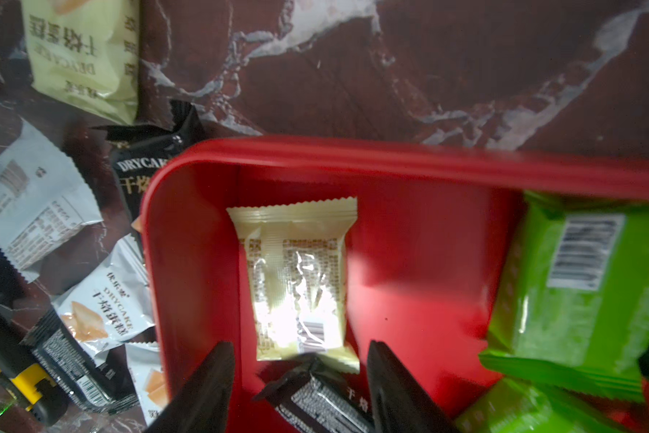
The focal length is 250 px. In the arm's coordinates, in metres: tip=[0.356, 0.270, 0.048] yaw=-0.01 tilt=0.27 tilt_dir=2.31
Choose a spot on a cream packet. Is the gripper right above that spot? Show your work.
Cream packet: pixel (295, 279)
Going straight down, the gripper lands at: (308, 318)
Gap right in the image ≈ -0.006 m
Gap up in the image ≈ 0.019 m
Image right, in the arm's axes = (cos(yaw), sin(yaw)) = (cos(-0.01), sin(-0.01)) = (1.000, -0.010)
Image up, in the arm's axes = (-sin(yaw), cos(yaw)) = (0.010, 1.000)
Move = gap right × image right + gap up × image up = -0.006 × (1.000, -0.010) + 0.019 × (0.010, 1.000) = (-0.006, 0.019) m
Target = tip + move = (0.356, 0.270) + (-0.006, 0.019) = (0.350, 0.289) m
Distance to move = √((-0.006)² + 0.019²) = 0.01992 m
Lined up (within 0.02 m)? 0.01992 < 0.02, so yes
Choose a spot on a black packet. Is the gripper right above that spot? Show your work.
Black packet: pixel (318, 400)
Going straight down, the gripper lands at: (308, 318)
Gap right in the image ≈ 0.005 m
Gap up in the image ≈ -0.047 m
Image right, in the arm's axes = (cos(yaw), sin(yaw)) = (cos(-0.01), sin(-0.01)) = (1.000, -0.010)
Image up, in the arm's axes = (-sin(yaw), cos(yaw)) = (0.010, 1.000)
Move = gap right × image right + gap up × image up = 0.005 × (1.000, -0.010) + (-0.047) × (0.010, 1.000) = (0.005, -0.047) m
Target = tip + move = (0.356, 0.270) + (0.005, -0.047) = (0.361, 0.223) m
Distance to move = √(0.005² + (-0.047)²) = 0.047 m
Lined up (within 0.02 m)? 0.047 ≥ 0.02, so no
